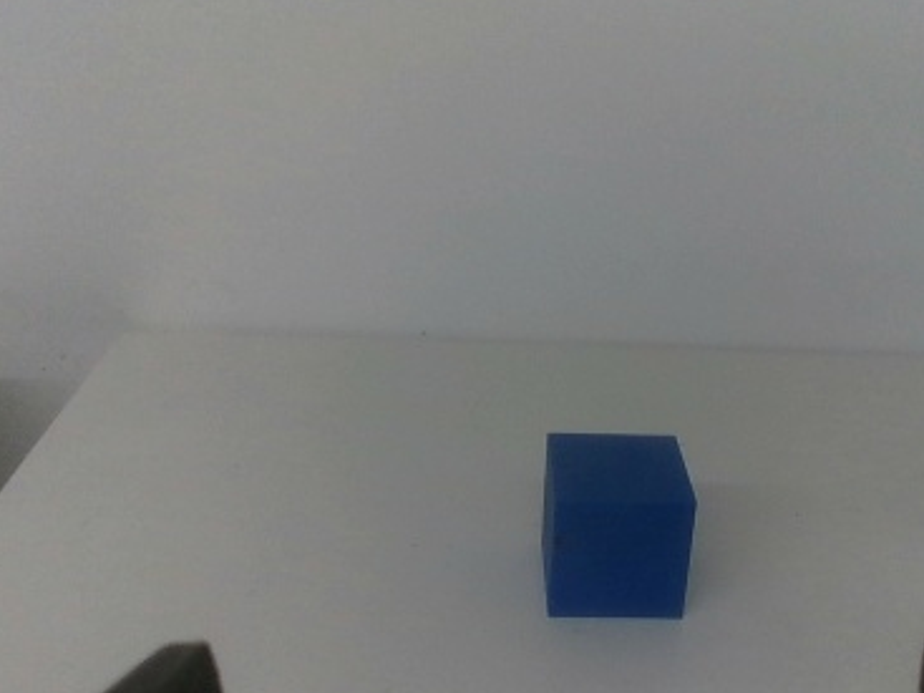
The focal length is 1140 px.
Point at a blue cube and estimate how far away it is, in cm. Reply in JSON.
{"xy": [623, 500], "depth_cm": 38.8}
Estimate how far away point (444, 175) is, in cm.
58.8
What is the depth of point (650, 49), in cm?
56.2
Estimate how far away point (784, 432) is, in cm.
55.3
